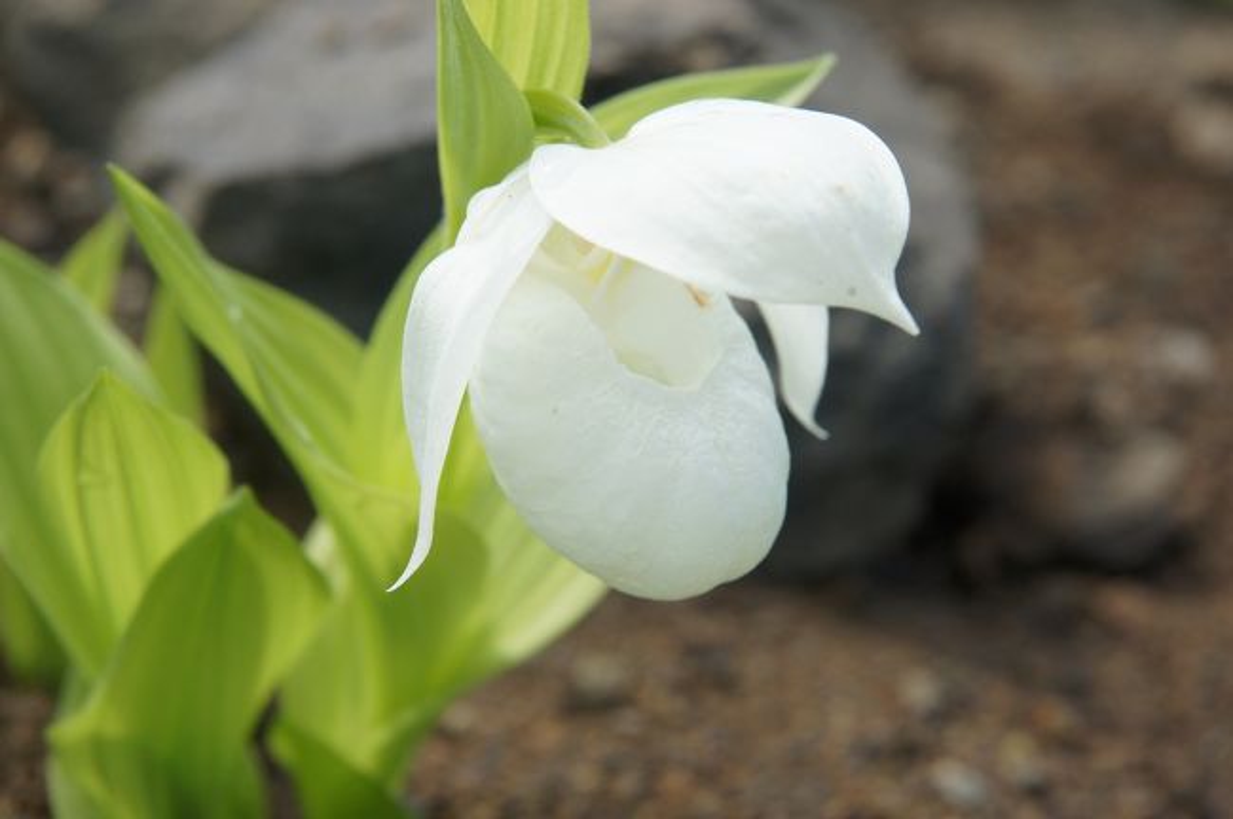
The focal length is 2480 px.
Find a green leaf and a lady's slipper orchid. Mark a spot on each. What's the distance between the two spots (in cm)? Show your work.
Green leaf: at (279, 374), depth ~ 44.6 cm
Lady's slipper orchid: at (653, 332), depth ~ 39.6 cm
Gap across the image ~ 6.7 cm
Depth gap = 44.6 - 39.6 = 5.0 cm
Distance = sqrt(gap across the image**2 + depth gap**2) = sqrt(6.7**2 + 5.0**2) = 8.4 cm
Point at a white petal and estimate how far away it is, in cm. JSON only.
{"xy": [458, 328], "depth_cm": 37.4}
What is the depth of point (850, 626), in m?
0.64
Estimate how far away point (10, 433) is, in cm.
46.6
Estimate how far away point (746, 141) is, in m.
0.37
